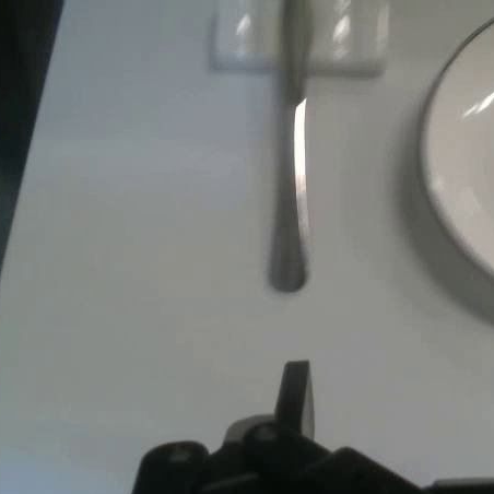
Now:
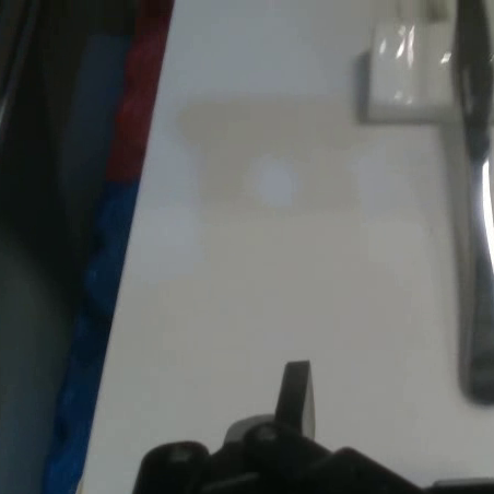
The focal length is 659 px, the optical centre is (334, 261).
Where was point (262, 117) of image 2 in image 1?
[136, 63]
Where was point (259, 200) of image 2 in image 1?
[128, 132]
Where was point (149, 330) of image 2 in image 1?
[37, 232]
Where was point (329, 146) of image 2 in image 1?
[186, 90]
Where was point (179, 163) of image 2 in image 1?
[68, 100]
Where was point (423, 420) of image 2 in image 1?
[234, 305]
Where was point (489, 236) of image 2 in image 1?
[299, 167]
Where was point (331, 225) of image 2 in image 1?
[182, 154]
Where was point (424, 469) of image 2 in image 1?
[230, 339]
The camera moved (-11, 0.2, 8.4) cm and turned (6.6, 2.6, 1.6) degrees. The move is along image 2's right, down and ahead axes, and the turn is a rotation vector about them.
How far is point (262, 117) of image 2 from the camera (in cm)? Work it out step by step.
Match in image 1: (136, 63)
Lens distortion: small
With the camera's turn undone = (136, 63) rotated by (-6.6, -2.6, -1.6) degrees = (104, 147)
Shift in x = 104 - 262 = -158 px
Pixels from centre = 104 - 334 = -230 px
Depth = (focal length * move right - pixels from centre * move ahead) / shift = (659 * (-11) - (-230) * 8.4) / (-158) = (-7249 - (-1932)) / (-158) = -5317 / (-158) = 33.7 cm
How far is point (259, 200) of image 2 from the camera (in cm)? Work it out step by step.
Match in image 1: (128, 132)
Lens distortion: small
With the camera's turn undone = (128, 132) rotated by (-6.6, -2.6, -1.6) degrees = (96, 214)
Shift in x = 96 - 259 = -163 px
Pixels from centre = 96 - 334 = -238 px
Depth = (focal length * move right - pixels from centre * move ahead) / shift = (659 * (-11) - (-238) * 8.4) / (-163) = (-7249 - (-1999.2)) / (-163) = -5249.8 / (-163) = 32.2 cm
